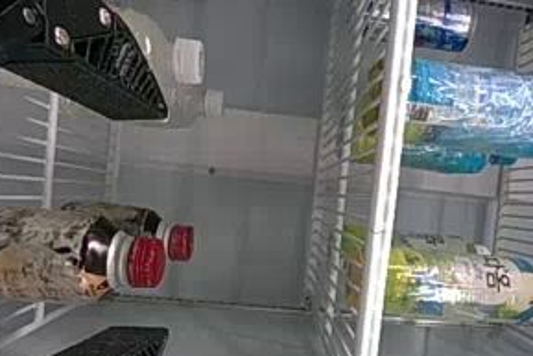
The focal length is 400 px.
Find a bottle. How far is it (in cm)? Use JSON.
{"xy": [56, 255], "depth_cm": 26.4}
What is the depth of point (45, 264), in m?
0.264
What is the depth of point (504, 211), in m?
0.602
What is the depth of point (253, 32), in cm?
56.2
